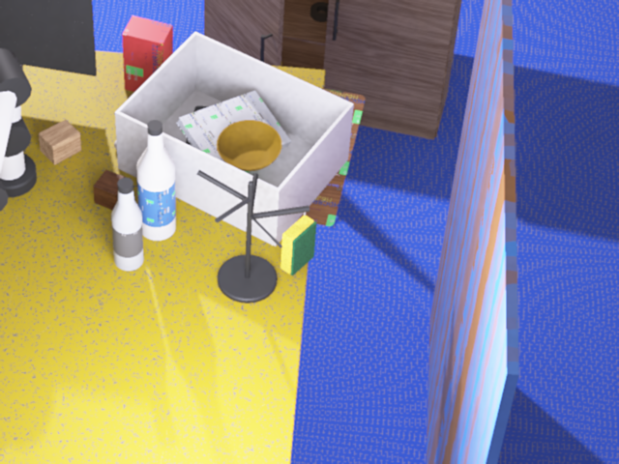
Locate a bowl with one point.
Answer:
(249, 145)

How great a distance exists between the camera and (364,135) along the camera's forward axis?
16.184ft

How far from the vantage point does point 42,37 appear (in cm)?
359.8

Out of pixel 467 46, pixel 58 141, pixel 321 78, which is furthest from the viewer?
pixel 467 46

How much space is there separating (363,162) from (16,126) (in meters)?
1.660

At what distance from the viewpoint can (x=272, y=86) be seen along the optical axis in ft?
11.823

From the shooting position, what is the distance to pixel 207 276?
3399 mm

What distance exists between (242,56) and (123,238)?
526mm

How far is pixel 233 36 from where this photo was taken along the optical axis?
4684 mm

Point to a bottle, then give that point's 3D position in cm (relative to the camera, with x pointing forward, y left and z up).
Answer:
(127, 228), at (330.1, 36.2, 0.7)

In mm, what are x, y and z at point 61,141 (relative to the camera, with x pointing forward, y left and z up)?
(3550, 529, 193)

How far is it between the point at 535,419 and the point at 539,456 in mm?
115

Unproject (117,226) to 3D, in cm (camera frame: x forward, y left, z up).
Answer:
(330.4, 38.1, 1.1)

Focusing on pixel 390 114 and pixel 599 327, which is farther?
pixel 390 114

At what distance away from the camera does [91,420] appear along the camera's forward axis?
10.350ft

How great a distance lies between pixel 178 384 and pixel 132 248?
309 millimetres

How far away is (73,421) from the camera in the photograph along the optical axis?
314.9 cm

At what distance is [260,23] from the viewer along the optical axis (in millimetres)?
4518

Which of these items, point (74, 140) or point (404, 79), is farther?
point (404, 79)
